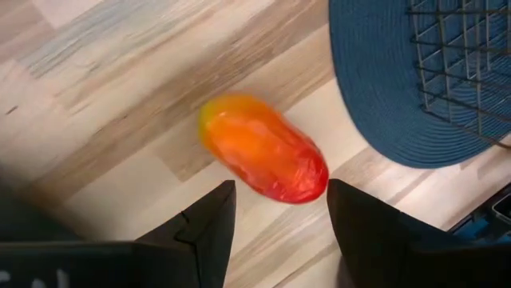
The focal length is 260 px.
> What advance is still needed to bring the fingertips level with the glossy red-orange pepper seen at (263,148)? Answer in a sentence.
For the fingertips to be even with the glossy red-orange pepper seen at (263,148), the arm must advance 0.060 metres.
